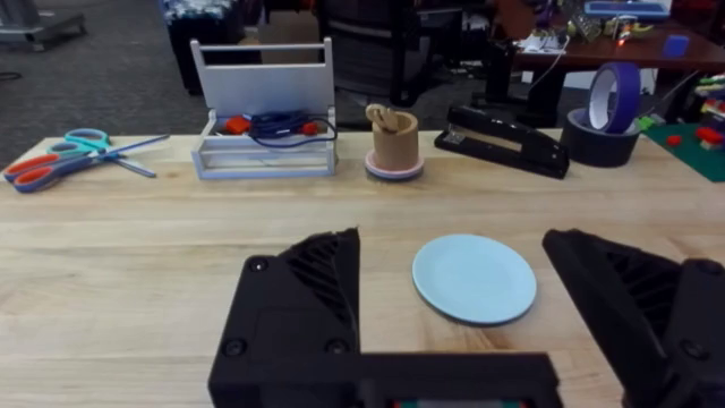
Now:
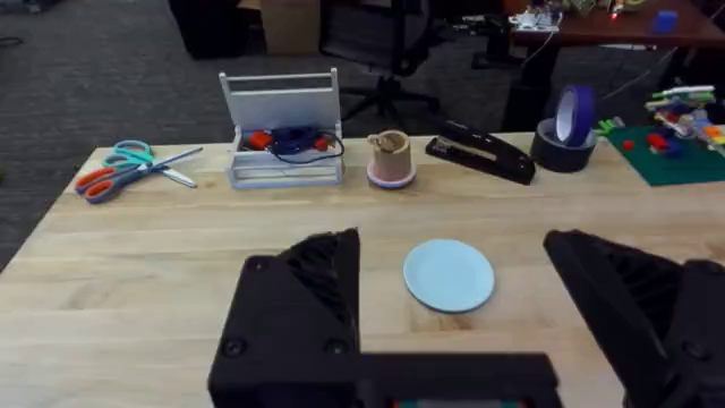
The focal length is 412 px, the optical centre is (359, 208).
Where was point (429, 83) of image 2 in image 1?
[428, 121]
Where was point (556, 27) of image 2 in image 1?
[563, 50]
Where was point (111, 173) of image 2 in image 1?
[53, 161]
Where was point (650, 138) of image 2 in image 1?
[701, 132]
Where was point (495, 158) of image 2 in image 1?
[520, 147]
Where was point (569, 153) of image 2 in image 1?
[610, 141]
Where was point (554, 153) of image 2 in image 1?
[592, 142]
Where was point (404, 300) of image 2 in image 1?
[416, 308]
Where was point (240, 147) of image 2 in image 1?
[213, 132]
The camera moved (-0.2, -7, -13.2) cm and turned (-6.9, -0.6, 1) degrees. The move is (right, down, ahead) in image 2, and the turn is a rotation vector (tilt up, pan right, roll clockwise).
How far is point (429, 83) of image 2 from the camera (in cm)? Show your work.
Same point in image 1: (428, 121)
Lens distortion: small
Corrected for the turn = (428, 121) rotated by (6.9, 0.6, -1) degrees = (433, 66)
Shift in y = 66 − 83 = -17 px
Pixels from centre = 66 − 208 = -142 px
Depth = (focal length × move down − pixels from centre × move ahead) / shift = (412 × (-7) − (-142) × (-13.2)) / (-17) = (-2884 − 1874.4) / (-17) = -4758.4 / (-17) = 279.9 cm
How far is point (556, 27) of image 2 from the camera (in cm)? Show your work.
Same point in image 1: (563, 50)
Lens distortion: small
Corrected for the turn = (563, 50) rotated by (6.9, 0.6, -1) degrees = (577, -15)
Shift in y = -15 − 27 = -42 px
Pixels from centre = -15 − 208 = -223 px
Depth = (focal length × move down − pixels from centre × move ahead) / shift = (412 × (-7) − (-223) × (-13.2)) / (-42) = (-2884 − 2943.6) / (-42) = -5827.6 / (-42) = 138.8 cm
